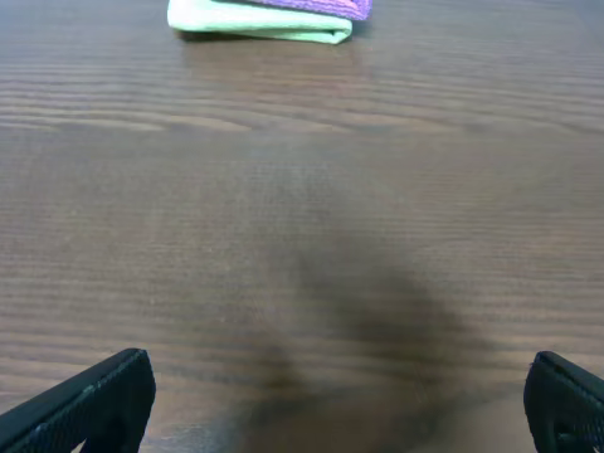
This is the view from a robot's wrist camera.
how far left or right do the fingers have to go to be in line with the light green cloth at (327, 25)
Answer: left 0.3 inches
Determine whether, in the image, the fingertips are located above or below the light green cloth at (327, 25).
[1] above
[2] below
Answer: 2
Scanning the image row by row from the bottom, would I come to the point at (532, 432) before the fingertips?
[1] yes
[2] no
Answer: 1
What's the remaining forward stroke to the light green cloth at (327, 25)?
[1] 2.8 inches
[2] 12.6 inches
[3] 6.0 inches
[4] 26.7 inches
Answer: 2
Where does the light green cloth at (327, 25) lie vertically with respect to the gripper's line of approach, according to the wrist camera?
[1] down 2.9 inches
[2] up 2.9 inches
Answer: 2
